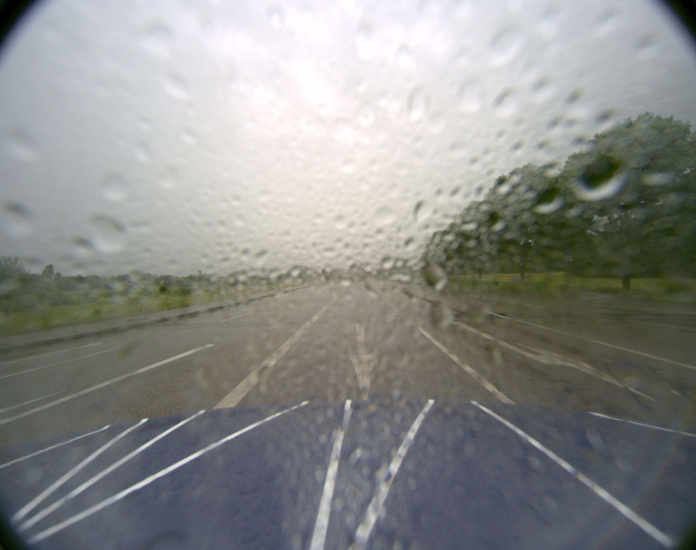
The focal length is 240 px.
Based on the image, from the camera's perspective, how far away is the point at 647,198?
1346 cm

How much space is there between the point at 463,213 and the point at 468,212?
1.02 m

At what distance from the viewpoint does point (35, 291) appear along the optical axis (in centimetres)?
2946

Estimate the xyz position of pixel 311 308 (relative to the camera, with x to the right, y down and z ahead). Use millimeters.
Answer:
(-2079, 1667, 13466)

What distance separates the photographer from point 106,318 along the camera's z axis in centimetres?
1059

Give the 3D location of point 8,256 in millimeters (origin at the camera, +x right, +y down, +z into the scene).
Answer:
(-39208, -2424, 28144)

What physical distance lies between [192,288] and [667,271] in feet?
298

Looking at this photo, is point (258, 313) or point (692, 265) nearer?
point (258, 313)

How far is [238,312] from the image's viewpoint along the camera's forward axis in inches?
532

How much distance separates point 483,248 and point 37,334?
37290 millimetres

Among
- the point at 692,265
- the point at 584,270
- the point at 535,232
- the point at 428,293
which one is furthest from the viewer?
the point at 584,270

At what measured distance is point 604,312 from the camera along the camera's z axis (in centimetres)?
953

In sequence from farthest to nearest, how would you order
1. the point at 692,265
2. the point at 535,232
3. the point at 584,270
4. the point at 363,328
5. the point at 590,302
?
the point at 584,270
the point at 692,265
the point at 535,232
the point at 590,302
the point at 363,328

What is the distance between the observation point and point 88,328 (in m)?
9.58

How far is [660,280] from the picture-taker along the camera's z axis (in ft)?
104

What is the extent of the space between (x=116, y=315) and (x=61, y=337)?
10.7ft

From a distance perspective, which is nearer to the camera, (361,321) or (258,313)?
(361,321)

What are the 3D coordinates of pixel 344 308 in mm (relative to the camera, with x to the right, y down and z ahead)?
(-253, 1614, 12656)

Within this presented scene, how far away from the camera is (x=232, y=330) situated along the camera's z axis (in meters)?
8.59

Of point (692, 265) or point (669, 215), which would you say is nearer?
point (669, 215)

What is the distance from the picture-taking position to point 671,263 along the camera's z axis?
121 ft

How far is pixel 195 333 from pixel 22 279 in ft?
131

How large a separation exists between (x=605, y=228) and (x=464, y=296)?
1140cm
